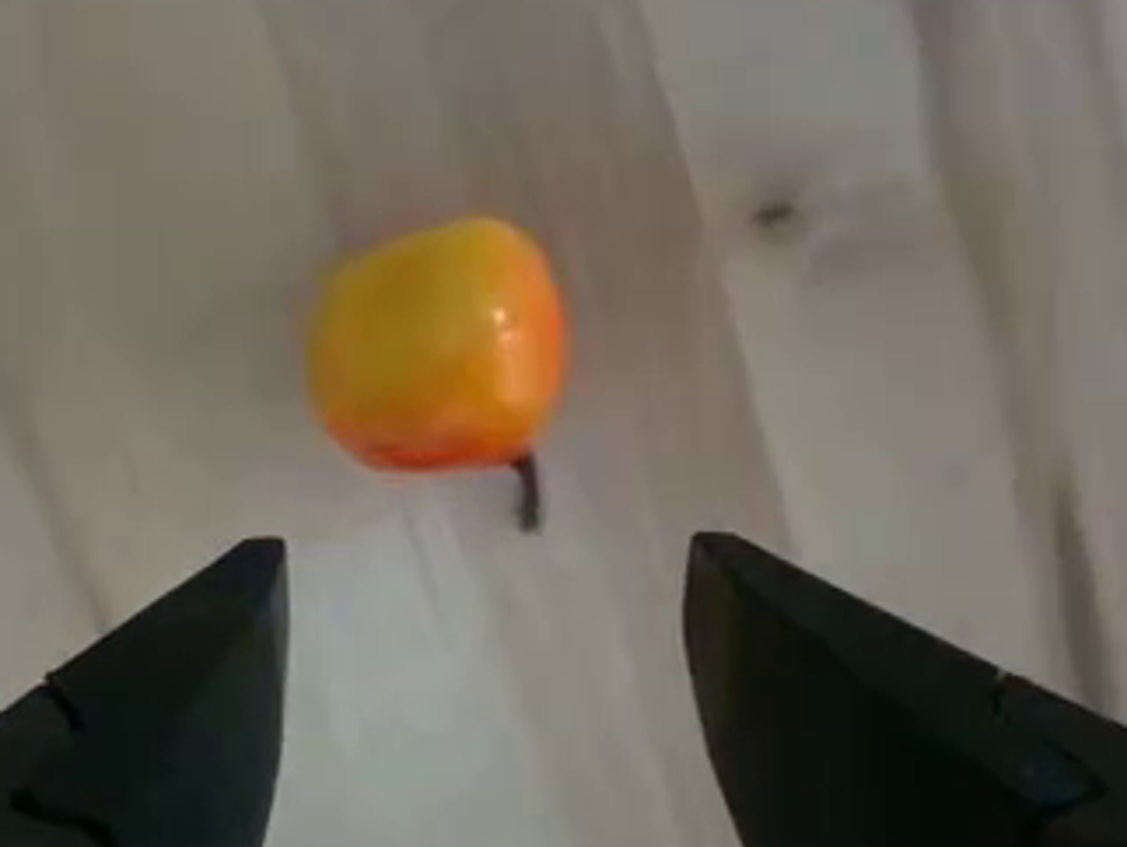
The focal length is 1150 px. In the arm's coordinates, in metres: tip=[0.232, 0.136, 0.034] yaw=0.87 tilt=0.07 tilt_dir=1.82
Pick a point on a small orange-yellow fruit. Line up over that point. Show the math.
Small orange-yellow fruit: pixel (442, 344)
Spot straight below the gripper: (472, 447)
Gap right in the image ≈ -0.005 m
Gap up in the image ≈ 0.020 m
Image right, in the arm's axes = (cos(yaw), sin(yaw)) = (cos(0.87), sin(0.87)) = (0.645, 0.764)
Image up, in the arm's axes = (-sin(yaw), cos(yaw)) = (-0.764, 0.645)
Move = gap right × image right + gap up × image up = -0.005 × (0.645, 0.764) + 0.020 × (-0.764, 0.645) = (-0.019, 0.009) m
Target = tip + move = (0.232, 0.136) + (-0.019, 0.009) = (0.213, 0.145) m
Length of the move = √((-0.019)² + 0.009²) = 0.021 m
Lined up to begin with (within 0.02 m)? 0.021 ≥ 0.02, so no
